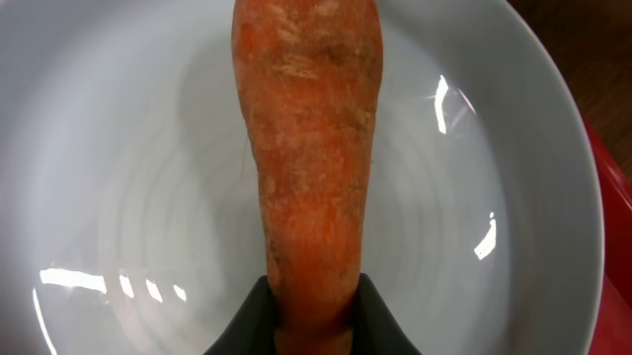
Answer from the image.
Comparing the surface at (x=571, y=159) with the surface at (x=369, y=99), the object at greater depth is the surface at (x=571, y=159).
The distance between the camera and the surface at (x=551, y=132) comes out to 3.8 in.
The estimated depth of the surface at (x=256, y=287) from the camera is 3.3 in.
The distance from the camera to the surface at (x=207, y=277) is 3.8 in.
